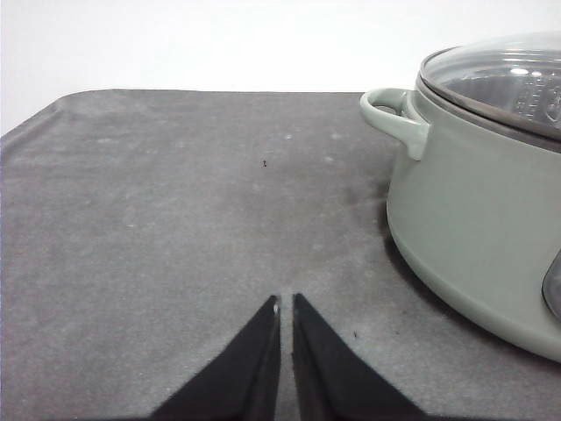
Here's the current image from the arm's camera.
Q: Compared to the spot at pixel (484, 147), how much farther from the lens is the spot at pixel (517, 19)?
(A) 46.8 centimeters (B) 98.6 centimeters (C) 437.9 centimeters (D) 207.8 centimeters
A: A
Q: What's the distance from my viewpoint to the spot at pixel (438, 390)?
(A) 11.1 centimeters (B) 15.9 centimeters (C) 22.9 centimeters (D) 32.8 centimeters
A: C
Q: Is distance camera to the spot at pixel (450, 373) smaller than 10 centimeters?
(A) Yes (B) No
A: B
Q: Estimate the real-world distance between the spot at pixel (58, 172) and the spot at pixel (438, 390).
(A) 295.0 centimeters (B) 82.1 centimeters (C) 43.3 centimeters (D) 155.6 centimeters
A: C
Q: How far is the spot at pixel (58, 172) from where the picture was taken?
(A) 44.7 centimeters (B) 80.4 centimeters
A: A
